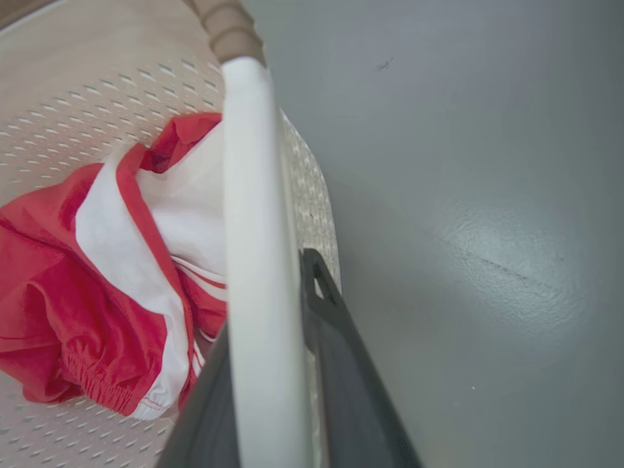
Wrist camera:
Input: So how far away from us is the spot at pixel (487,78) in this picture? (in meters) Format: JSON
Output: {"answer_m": 0.192}
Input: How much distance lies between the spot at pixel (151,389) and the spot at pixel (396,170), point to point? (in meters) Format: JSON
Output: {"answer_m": 0.188}
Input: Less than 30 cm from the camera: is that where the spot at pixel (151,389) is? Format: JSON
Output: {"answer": true}
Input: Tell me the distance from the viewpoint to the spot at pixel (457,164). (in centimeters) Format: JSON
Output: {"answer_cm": 19.4}
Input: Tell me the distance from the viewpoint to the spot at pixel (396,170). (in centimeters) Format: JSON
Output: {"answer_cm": 20.1}
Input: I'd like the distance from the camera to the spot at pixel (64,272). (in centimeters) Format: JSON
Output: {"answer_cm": 15.3}
